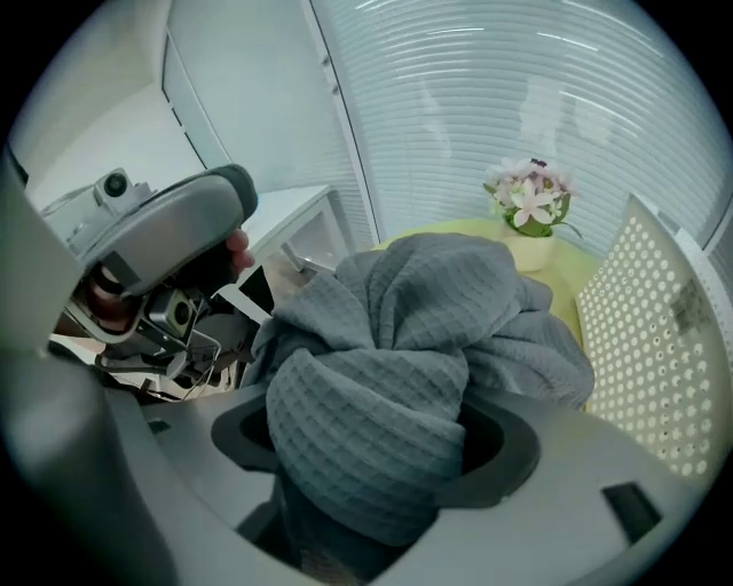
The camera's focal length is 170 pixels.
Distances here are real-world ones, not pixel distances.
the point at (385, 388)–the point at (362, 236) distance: 848 mm
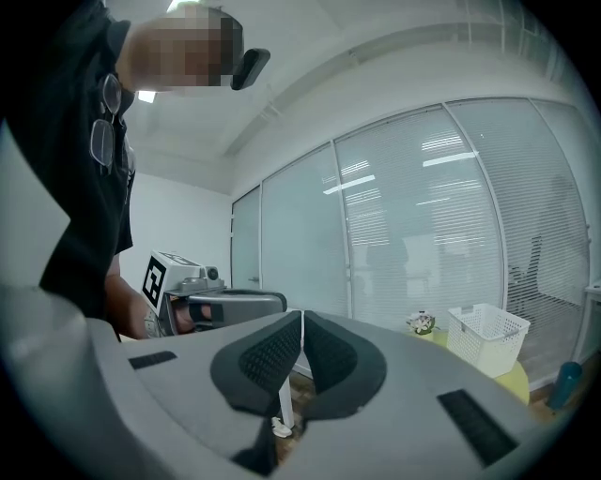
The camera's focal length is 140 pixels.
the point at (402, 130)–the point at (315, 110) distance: 1142 mm
